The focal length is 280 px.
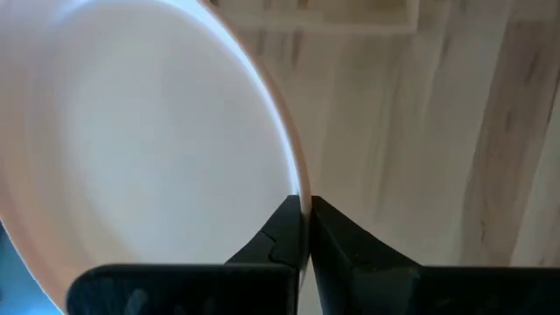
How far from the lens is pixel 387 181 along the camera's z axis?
27.2cm

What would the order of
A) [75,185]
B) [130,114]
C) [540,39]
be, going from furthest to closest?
[540,39]
[75,185]
[130,114]

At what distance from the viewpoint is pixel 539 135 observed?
0.739ft

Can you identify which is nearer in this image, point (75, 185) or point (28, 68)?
point (28, 68)

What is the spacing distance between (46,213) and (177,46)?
13.6 centimetres

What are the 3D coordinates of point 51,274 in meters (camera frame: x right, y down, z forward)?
(-0.135, 0.067, 0.164)

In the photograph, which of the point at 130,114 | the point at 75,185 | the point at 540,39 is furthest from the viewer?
the point at 540,39

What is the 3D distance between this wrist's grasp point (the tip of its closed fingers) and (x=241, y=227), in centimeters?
3.6

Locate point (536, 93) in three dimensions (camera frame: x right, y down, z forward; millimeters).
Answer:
(205, -54, 225)

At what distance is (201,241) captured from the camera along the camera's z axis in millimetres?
141

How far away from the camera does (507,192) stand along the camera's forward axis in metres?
0.234

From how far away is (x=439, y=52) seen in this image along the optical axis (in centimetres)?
25.2

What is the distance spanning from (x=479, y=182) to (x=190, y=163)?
0.240m

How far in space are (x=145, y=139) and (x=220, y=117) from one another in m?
0.048

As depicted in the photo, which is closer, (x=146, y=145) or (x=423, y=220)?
(x=146, y=145)

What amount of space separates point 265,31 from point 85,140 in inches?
9.00

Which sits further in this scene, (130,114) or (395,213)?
(395,213)

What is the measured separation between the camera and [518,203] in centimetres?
23.2

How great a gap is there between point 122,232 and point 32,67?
0.323 feet

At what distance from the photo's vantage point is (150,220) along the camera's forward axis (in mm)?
153

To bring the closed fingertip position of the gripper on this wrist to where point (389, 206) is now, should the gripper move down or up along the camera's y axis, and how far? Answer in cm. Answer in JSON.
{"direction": "down", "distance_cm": 2.5}

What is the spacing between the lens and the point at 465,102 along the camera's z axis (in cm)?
24.5

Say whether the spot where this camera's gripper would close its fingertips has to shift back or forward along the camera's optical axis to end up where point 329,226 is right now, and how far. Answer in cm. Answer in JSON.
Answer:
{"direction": "back", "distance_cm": 3.1}

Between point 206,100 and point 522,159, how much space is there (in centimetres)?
25.6

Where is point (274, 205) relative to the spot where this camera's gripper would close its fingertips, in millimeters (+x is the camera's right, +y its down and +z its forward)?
(-13, 0, 9)

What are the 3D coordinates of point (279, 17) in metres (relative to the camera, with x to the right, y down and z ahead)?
(-0.003, -0.155, 0.308)

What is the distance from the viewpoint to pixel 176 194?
14.3cm
